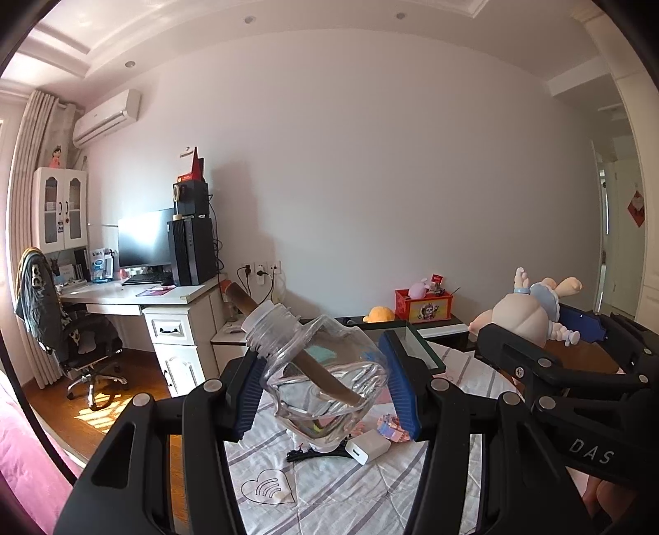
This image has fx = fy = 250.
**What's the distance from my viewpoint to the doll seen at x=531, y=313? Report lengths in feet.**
It's about 0.3 feet away.

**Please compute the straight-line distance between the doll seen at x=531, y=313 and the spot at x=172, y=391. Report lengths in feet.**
The distance is about 5.3 feet.

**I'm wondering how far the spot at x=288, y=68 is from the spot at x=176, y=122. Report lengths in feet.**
Close to 3.0 feet.

